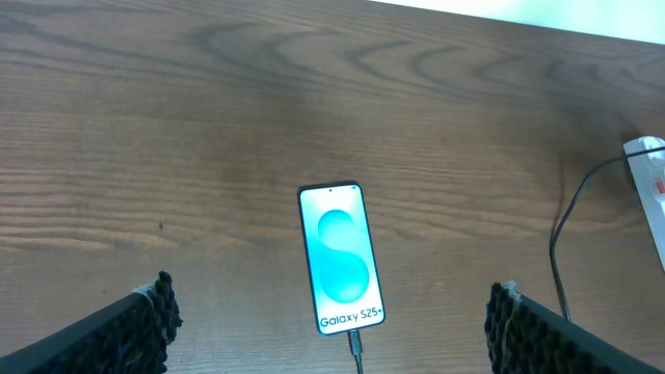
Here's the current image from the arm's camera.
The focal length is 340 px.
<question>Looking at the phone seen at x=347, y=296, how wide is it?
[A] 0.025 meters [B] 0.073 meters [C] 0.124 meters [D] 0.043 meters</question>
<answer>[B] 0.073 meters</answer>
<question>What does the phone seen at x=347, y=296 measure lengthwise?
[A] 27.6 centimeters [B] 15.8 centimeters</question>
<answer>[B] 15.8 centimeters</answer>
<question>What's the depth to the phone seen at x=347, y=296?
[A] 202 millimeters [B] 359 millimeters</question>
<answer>[B] 359 millimeters</answer>
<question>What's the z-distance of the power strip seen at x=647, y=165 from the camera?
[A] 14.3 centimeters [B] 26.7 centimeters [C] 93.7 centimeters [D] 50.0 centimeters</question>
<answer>[D] 50.0 centimeters</answer>
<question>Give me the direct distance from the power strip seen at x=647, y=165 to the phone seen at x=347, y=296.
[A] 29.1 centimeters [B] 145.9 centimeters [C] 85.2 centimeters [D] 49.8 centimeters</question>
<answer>[D] 49.8 centimeters</answer>
